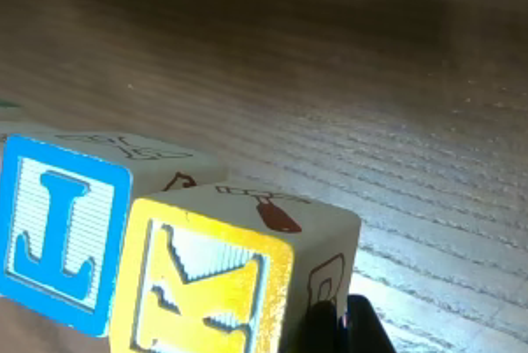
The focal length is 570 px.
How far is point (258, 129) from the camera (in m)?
0.200
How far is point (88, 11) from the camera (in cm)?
21.9
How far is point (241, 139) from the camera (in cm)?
20.2
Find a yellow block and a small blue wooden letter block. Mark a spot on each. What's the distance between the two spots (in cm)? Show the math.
Yellow block: at (199, 304), depth ≈ 8.5 cm
Small blue wooden letter block: at (62, 190), depth ≈ 10.2 cm
Difference across the image ≈ 3.2 cm
Depth difference = 10.2 - 8.5 = 1.7 cm
Total distance = √(difference across the image² + depth difference²) = √(3.2² + 1.7²) = 3.6 cm
